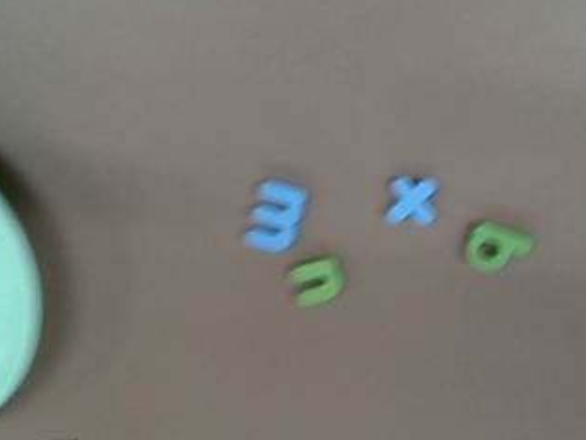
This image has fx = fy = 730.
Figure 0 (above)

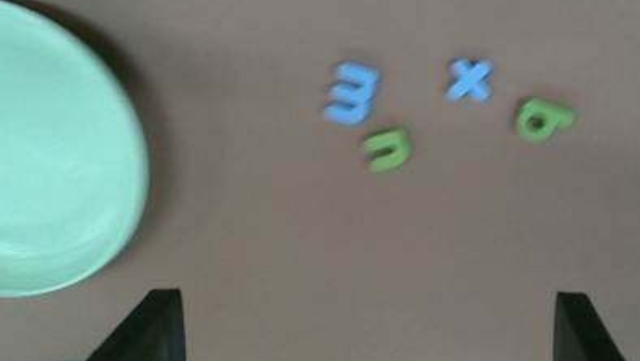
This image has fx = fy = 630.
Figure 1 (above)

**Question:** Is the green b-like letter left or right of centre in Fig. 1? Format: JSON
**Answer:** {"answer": "right"}

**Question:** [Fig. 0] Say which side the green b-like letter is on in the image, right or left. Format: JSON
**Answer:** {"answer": "right"}

